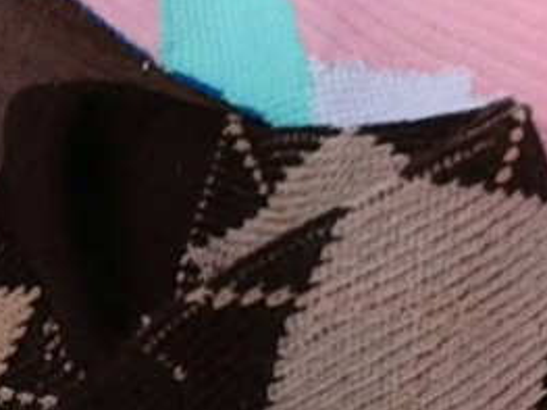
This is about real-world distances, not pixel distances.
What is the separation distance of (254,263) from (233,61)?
4.2 centimetres

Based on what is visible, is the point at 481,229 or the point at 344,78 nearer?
the point at 481,229

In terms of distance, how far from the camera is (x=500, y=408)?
0.270ft

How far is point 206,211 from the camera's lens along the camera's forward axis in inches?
4.14

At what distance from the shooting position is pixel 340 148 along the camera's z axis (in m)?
0.104

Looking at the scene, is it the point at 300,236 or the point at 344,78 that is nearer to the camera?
the point at 300,236

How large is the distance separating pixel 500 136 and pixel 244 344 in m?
0.042

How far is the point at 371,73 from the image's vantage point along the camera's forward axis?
0.114m

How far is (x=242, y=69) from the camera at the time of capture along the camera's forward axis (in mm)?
115

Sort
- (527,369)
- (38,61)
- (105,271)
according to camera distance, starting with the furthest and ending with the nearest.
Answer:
(38,61), (105,271), (527,369)

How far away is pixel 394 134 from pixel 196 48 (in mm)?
37

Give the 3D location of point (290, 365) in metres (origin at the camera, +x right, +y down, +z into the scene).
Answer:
(0.002, 0.020, 0.086)

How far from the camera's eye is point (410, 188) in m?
0.087

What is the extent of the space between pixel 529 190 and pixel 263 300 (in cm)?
3.7

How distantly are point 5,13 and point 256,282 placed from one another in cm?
8.7

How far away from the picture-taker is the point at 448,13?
11.7 cm

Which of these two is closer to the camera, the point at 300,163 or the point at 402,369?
the point at 402,369

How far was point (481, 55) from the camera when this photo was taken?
11.5 cm

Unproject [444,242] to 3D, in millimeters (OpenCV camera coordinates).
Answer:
(21, 4, 86)

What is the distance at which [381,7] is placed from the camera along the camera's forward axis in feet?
0.387

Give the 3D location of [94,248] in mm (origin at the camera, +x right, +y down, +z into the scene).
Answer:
(-27, 6, 105)

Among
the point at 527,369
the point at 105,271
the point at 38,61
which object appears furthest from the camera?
the point at 38,61
